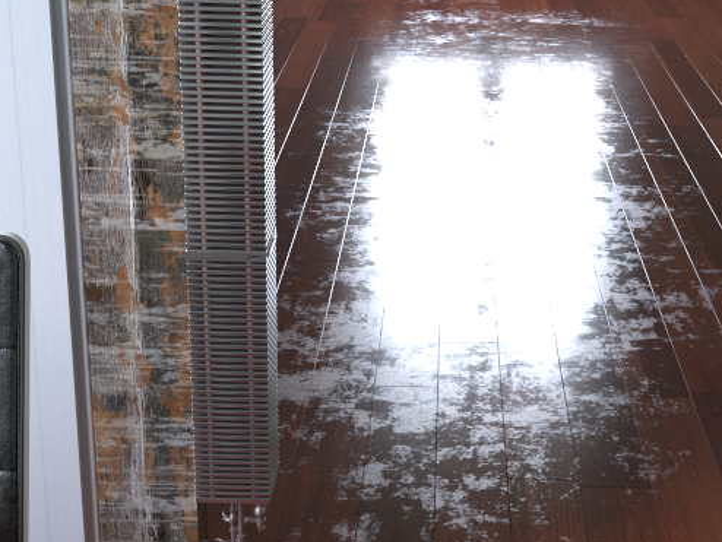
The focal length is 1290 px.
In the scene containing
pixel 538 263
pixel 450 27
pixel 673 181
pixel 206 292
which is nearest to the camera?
pixel 206 292

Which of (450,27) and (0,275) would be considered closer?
(0,275)

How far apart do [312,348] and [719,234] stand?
1.41 metres

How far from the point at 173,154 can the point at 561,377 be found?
1.43m

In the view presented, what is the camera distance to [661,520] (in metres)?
2.47

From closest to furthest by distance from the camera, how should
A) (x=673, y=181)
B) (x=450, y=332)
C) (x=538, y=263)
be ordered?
(x=450, y=332) < (x=538, y=263) < (x=673, y=181)

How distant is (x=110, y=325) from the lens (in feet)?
6.43

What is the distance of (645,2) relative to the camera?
285 inches

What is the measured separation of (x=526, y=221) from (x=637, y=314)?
2.34 ft

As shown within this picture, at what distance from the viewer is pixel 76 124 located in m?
1.84

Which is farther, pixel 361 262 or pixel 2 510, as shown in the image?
pixel 361 262

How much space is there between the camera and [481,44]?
6178 mm

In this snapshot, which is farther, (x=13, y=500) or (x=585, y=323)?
(x=585, y=323)

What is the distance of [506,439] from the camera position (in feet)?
9.05

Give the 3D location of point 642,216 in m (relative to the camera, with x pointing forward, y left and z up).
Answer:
(3.99, -0.88, 0.17)

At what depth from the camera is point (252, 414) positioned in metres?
1.96

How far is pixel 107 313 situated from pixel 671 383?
1508 mm

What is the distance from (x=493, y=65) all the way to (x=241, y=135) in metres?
4.14

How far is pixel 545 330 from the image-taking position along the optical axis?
10.6 ft

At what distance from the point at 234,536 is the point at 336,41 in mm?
4383

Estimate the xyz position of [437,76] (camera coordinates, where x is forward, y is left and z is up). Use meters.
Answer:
(5.59, -0.33, 0.85)

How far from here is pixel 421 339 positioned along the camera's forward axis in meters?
3.20

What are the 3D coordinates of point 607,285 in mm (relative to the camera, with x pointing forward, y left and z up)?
(3497, -670, -41)
